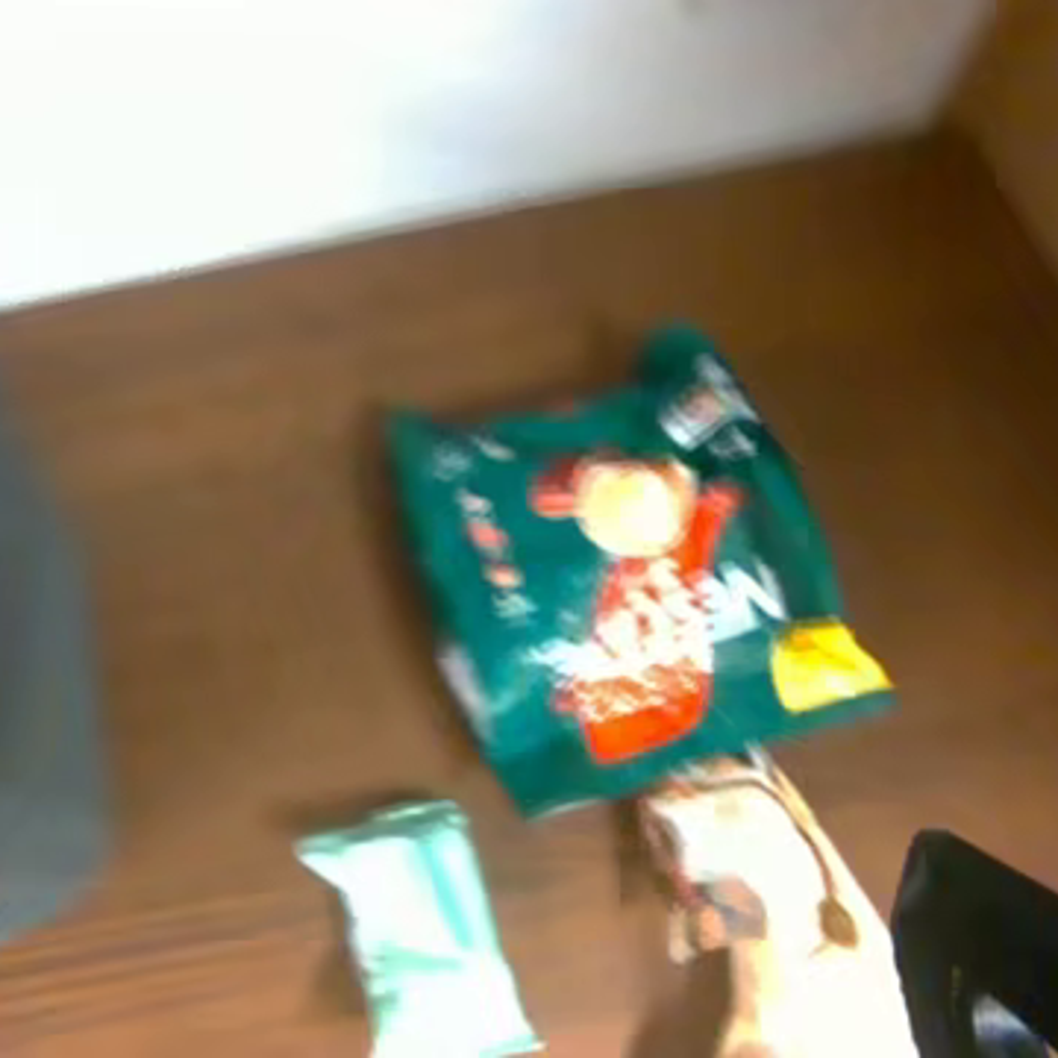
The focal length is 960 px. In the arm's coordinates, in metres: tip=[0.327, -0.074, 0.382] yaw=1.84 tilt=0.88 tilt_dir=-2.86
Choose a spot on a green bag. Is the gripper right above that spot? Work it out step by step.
Green bag: at (624, 574)
Spot straight below the gripper: (436, 963)
Gap right in the image ≈ 0.089 m
Gap up in the image ≈ 0.167 m
Image right, in the arm's axes = (cos(yaw), sin(yaw)) = (cos(1.84), sin(1.84)) = (-0.266, 0.964)
Image up, in the arm's axes = (-sin(yaw), cos(yaw)) = (-0.964, -0.266)
Move = gap right * image right + gap up * image up = 0.089 * (-0.266, 0.964) + 0.167 * (-0.964, -0.266) = (-0.185, 0.041) m
Goal = tip + move = (0.327, -0.074) + (-0.185, 0.041) = (0.142, -0.033) m
Distance to move = sqrt((-0.185)^2 + 0.041^2) = 0.189 m
Lined up (within 0.02 m)? 0.189 >= 0.02, so no
